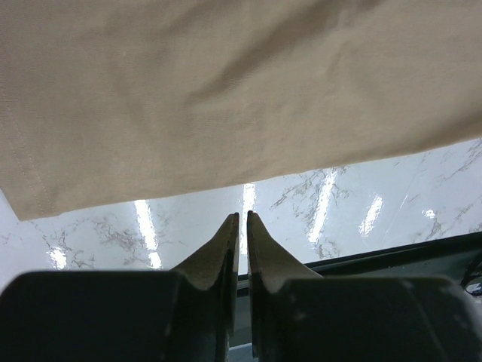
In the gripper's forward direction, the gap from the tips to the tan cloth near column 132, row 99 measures six centimetres.
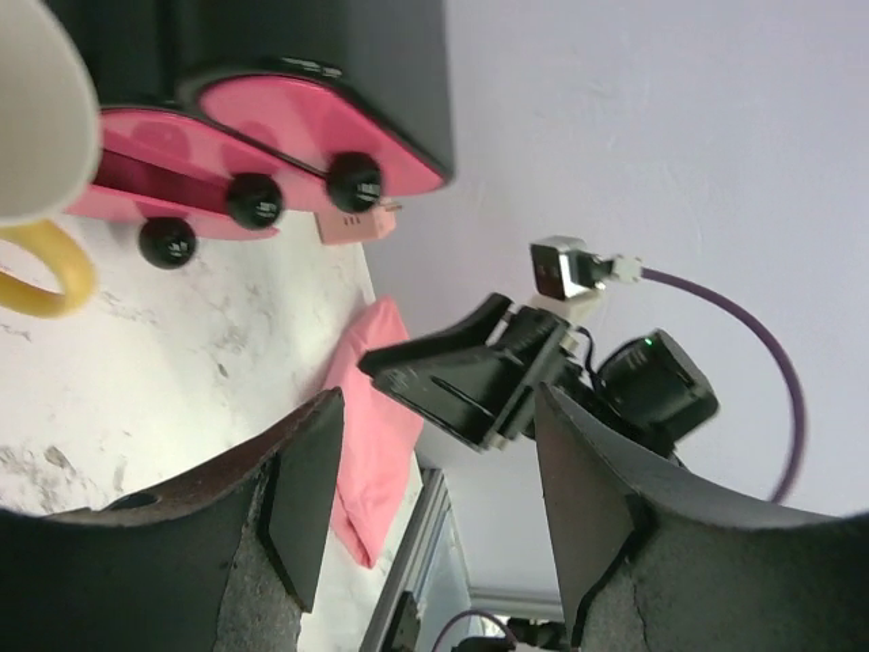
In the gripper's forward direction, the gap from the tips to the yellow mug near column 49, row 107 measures nine centimetres.
